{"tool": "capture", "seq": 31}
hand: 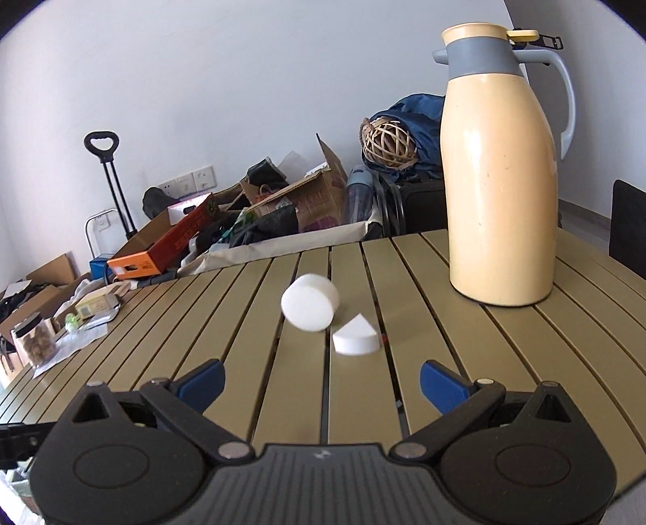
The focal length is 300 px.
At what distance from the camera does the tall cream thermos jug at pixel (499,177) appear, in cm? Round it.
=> 24 centimeters.
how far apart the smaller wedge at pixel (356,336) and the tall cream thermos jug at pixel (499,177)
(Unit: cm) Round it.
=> 21 centimeters.
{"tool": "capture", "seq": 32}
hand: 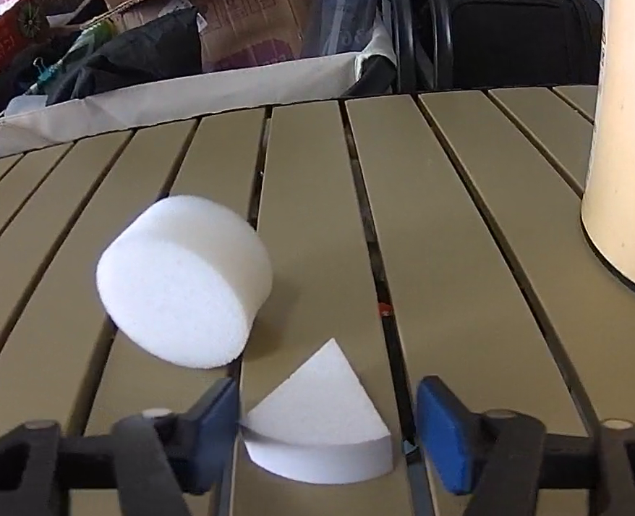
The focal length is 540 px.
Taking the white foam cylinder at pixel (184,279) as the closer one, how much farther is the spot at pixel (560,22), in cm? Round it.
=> 40 centimeters.
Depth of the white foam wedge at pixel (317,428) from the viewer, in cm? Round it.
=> 15 centimeters.
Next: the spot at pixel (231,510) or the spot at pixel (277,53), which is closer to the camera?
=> The spot at pixel (231,510).
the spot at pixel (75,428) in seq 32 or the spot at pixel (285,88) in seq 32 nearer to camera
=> The spot at pixel (75,428) in seq 32.
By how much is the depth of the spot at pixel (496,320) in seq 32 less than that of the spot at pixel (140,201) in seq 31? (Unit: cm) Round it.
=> 90 centimeters.
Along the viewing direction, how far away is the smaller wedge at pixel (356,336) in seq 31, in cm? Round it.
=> 28 centimeters.
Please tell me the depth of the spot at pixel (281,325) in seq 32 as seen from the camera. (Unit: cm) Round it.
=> 21 centimeters.
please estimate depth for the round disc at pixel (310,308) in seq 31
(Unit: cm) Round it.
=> 33 centimeters.
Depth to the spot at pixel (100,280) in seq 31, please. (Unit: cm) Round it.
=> 97 centimeters.
